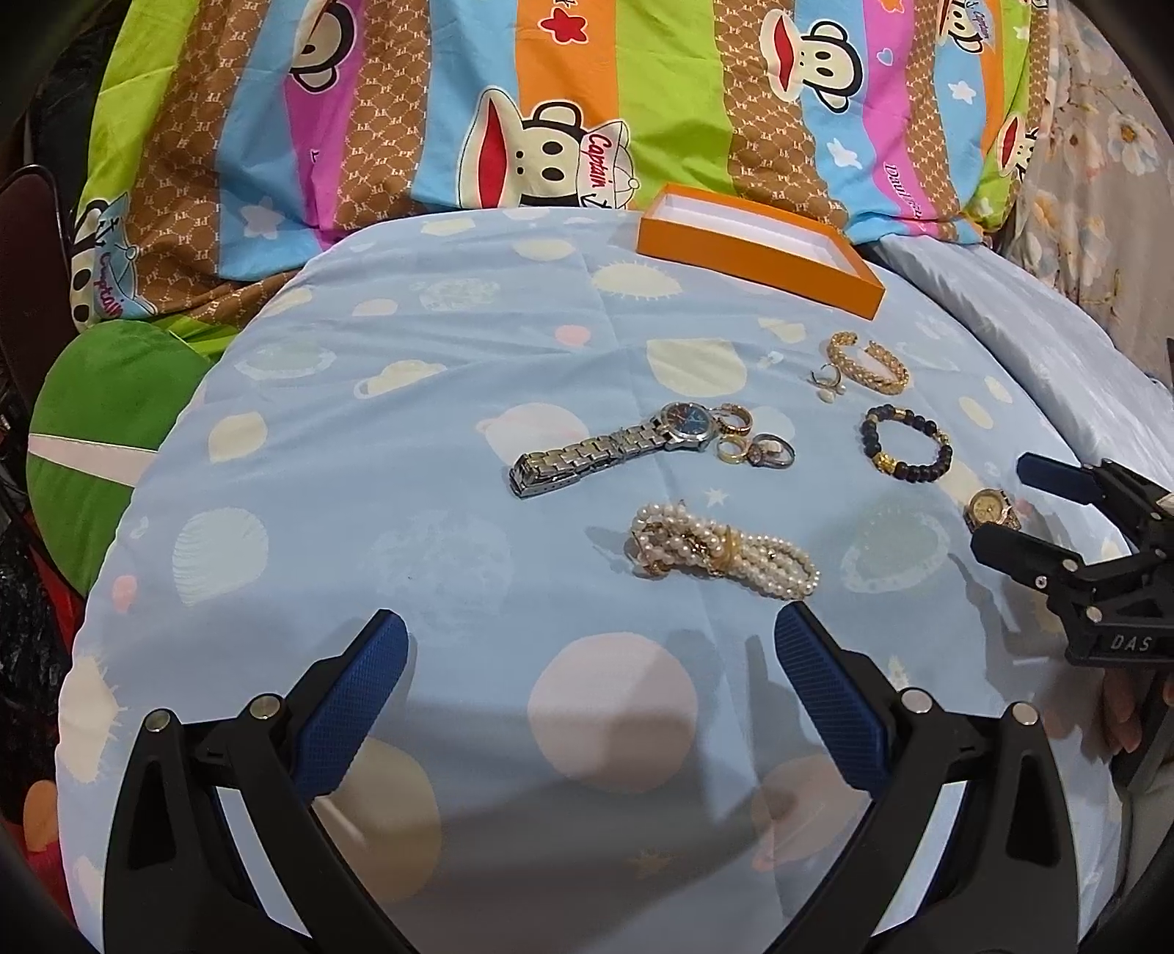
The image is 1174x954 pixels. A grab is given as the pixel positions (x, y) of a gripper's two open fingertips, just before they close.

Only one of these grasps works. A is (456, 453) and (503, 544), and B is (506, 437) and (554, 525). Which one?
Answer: B

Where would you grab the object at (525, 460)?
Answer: [[512, 437], [558, 521]]

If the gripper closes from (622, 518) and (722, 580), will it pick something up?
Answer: No

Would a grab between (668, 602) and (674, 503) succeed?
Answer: Yes

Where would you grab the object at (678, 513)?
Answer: [[663, 636], [697, 482]]

